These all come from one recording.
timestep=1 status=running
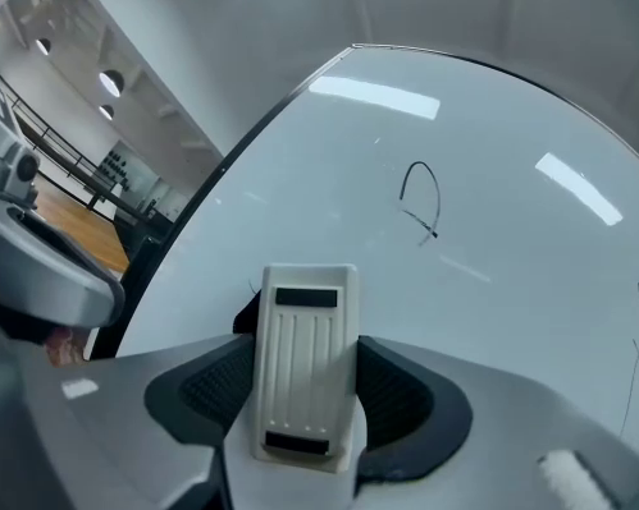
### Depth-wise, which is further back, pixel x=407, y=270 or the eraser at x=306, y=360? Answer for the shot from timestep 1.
I'd go with pixel x=407, y=270.

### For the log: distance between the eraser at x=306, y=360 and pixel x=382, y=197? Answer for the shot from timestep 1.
Roughly 0.130 m in a straight line.

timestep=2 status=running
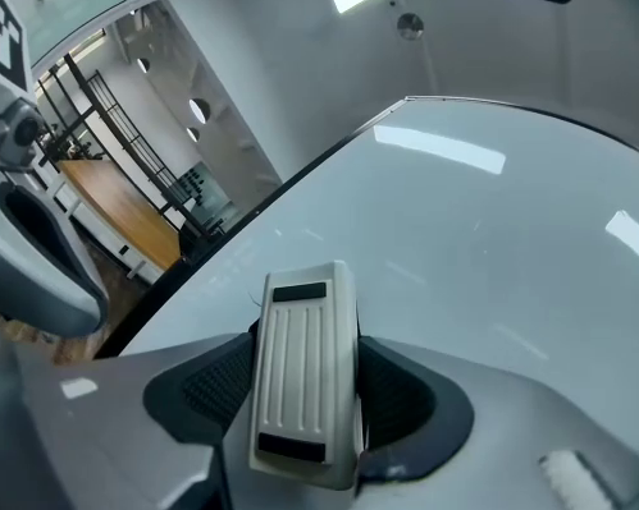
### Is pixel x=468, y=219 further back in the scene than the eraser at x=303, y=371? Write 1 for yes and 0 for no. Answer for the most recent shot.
1

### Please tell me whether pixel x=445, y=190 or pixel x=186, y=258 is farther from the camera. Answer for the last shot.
Pixel x=186, y=258 is the more distant one.

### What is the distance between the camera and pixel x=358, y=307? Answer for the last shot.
The camera is 0.130 m from pixel x=358, y=307.

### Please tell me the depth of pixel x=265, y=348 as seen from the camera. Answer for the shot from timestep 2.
I'd estimate 0.093 m.

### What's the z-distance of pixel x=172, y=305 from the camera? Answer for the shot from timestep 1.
Roughly 0.155 m.

